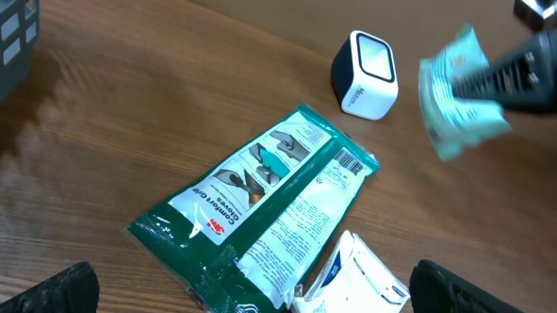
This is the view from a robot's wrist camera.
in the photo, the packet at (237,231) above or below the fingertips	above
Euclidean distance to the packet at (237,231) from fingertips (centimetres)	17.6
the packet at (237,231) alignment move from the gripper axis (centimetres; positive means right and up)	[-1.5, -9.4]
